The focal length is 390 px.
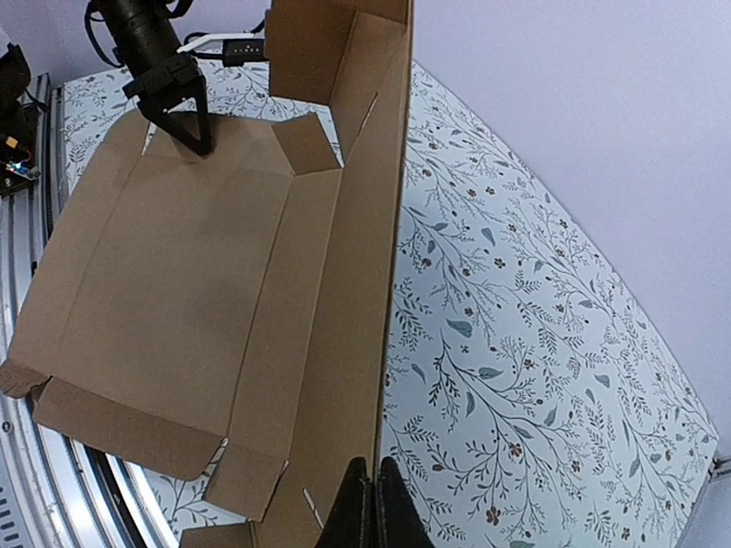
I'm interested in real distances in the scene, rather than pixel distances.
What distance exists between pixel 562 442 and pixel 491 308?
18.3cm

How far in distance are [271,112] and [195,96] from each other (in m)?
0.245

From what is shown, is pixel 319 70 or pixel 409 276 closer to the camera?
pixel 319 70

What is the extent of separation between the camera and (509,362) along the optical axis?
41.8 centimetres

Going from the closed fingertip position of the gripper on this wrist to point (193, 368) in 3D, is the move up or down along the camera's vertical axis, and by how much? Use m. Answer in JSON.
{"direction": "down", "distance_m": 0.030}

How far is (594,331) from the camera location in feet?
1.584

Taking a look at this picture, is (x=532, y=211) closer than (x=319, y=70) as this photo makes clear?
No

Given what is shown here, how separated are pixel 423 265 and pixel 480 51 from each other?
47.7cm

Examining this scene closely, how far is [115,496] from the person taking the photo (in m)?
0.241

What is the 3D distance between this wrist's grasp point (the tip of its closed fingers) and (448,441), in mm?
291

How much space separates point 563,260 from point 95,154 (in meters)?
0.641

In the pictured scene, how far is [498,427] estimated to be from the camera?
14.60 inches

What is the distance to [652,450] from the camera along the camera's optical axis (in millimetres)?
400

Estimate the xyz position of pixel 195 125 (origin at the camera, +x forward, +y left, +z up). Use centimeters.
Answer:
(36.0, 17.8, 15.3)

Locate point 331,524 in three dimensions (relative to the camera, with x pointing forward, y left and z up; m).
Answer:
(0.063, 0.007, -0.048)

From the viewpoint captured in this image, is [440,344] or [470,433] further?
[440,344]

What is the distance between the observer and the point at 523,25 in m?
0.548

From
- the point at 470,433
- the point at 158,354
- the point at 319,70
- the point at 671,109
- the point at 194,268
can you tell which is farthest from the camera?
the point at 671,109

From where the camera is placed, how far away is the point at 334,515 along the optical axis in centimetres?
6.6

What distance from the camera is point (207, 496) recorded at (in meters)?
0.261

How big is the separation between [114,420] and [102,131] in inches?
15.99

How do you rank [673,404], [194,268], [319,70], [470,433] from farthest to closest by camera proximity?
[673,404], [470,433], [194,268], [319,70]

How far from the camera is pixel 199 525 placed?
25.1 cm

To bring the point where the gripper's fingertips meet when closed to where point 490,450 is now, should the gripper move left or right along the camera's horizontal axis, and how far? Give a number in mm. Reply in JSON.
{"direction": "right", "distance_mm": 124}

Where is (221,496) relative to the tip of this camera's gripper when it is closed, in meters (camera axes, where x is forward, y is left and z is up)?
(0.169, 0.118, -0.127)

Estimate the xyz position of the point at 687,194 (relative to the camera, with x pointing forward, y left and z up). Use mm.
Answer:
(430, -469, 113)

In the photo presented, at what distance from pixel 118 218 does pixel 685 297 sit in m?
0.770
